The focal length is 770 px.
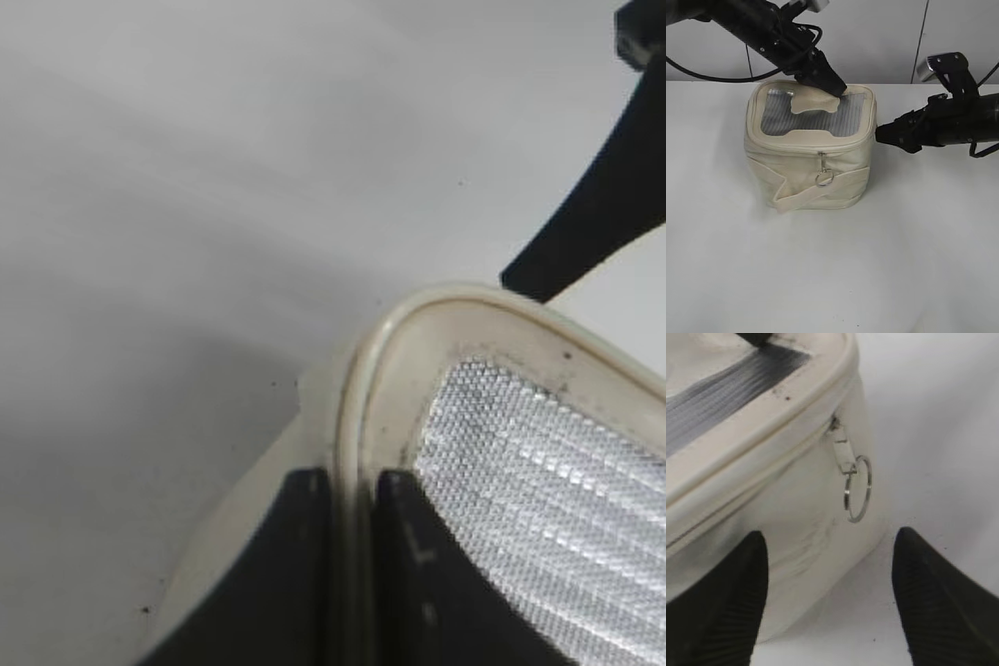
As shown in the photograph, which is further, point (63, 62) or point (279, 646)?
point (63, 62)

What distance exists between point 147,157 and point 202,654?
0.857 ft

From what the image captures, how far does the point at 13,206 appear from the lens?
28.1cm

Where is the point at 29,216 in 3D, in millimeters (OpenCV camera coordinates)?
(-110, -42, 281)

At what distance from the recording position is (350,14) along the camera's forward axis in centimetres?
37.1

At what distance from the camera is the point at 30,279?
0.893 ft

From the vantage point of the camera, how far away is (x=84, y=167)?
0.971 feet

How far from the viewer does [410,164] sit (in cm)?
34.4

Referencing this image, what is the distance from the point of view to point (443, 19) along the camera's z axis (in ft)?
1.273

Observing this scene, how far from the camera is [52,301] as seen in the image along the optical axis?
271mm

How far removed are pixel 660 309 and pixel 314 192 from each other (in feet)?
0.544

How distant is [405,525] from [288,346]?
19.5cm

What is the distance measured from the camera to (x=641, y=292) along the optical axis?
353 millimetres

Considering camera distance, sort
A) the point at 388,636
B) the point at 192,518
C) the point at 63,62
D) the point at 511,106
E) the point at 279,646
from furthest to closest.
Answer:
the point at 511,106
the point at 63,62
the point at 192,518
the point at 388,636
the point at 279,646

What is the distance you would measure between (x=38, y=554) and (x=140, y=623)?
0.038m

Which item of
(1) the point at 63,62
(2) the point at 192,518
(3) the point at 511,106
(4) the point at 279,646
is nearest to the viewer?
(4) the point at 279,646

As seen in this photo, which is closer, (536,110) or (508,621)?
(508,621)

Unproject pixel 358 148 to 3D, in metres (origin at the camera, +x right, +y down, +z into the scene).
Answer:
(0.011, -0.081, 0.339)

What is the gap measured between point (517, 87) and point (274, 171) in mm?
143

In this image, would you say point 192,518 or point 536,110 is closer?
point 192,518

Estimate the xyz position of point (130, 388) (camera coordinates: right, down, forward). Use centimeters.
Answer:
(-6.9, 1.9, 26.7)

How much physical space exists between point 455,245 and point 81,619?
0.203 metres

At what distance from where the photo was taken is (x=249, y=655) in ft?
0.236
